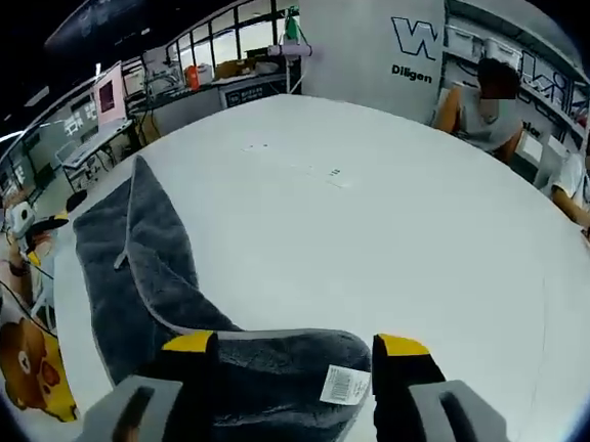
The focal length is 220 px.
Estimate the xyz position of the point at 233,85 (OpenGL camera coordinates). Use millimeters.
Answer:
(-676, 1497, -1960)

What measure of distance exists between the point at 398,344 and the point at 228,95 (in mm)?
2502

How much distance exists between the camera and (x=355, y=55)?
84.44 inches

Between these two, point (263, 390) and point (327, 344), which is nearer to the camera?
point (263, 390)

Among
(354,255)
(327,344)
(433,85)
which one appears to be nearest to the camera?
(327,344)

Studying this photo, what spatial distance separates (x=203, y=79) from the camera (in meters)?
2.016

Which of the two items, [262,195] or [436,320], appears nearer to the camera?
[436,320]

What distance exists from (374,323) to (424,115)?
2.924 m

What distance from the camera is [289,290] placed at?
23.0 centimetres

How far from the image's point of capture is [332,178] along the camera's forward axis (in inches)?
15.21

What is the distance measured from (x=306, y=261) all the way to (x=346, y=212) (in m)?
0.107

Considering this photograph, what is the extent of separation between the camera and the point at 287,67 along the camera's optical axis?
2251 millimetres

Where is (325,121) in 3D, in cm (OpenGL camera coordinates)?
(9.6, 32.2, -63.8)

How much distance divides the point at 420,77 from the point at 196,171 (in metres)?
2.884

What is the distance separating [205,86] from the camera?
1871 millimetres

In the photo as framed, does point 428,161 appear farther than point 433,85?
No

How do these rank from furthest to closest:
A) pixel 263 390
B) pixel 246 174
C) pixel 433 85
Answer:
pixel 433 85 > pixel 246 174 > pixel 263 390

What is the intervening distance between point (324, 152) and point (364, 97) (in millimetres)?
2702

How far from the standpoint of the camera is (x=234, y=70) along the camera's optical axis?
92.07 inches

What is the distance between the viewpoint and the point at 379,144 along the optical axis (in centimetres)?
50.1

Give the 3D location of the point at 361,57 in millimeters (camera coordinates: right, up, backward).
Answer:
(853, 2170, -2144)

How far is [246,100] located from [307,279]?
251.0 centimetres

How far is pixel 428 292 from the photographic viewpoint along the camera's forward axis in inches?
8.30
